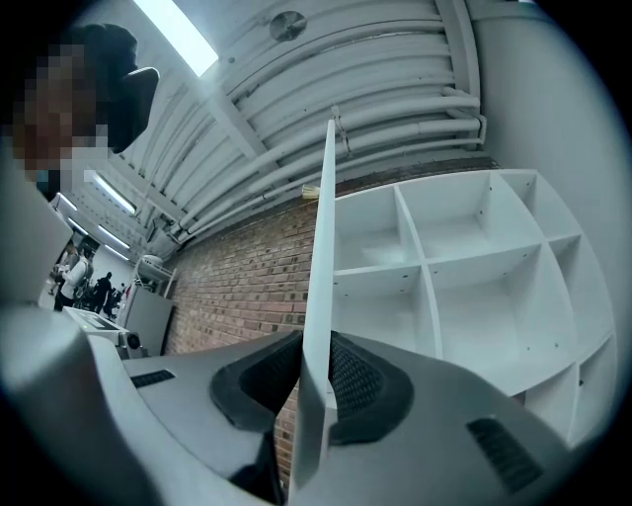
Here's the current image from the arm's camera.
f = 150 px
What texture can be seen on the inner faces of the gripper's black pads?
They have a fine, bumpy, grid-like texture.

If I drew a straight line from the point at x=318, y=278 to the spot at x=222, y=285, how long would it be? Measure in metres. Digits only.
1.361

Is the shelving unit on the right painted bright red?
No, the shelving unit on the right is white.

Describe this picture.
A fisheye view from a gripper shows its two fingers around a thin, pale upright panel, with empty cubbies to the right, a wall and pipes behind, and people in the room to the left.

Give me the depth of the point at x=318, y=278. Measure in metres. Digits only.
0.107

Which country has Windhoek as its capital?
Windhoek is the capital of Namibia.

